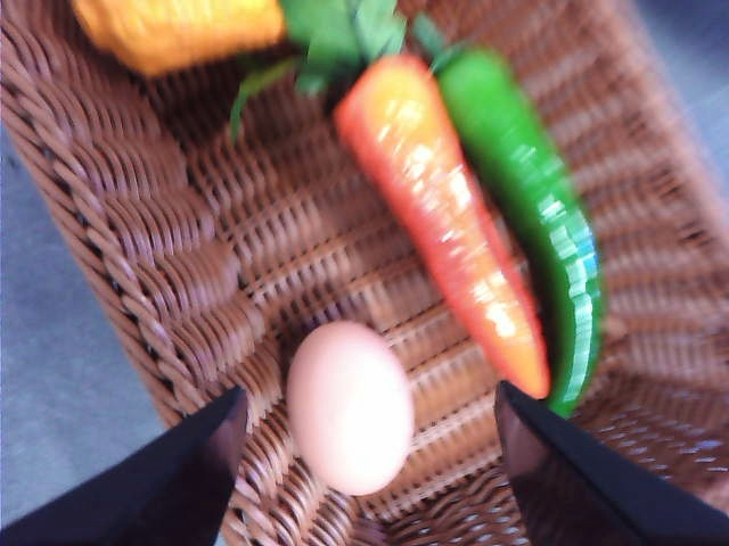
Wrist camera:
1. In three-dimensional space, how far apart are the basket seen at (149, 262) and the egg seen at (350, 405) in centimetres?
7.7 cm
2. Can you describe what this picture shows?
A gripper is held over a brown woven container holding an egg, a carrot, a long green pepper and part of a yellow item.
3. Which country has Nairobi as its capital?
Kenya
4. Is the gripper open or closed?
The gripper is open.
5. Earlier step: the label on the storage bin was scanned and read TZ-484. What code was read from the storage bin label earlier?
TZ-484
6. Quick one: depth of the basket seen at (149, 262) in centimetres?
15.8 cm
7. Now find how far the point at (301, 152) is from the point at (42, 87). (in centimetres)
9.0 cm
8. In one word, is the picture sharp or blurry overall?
Blurry
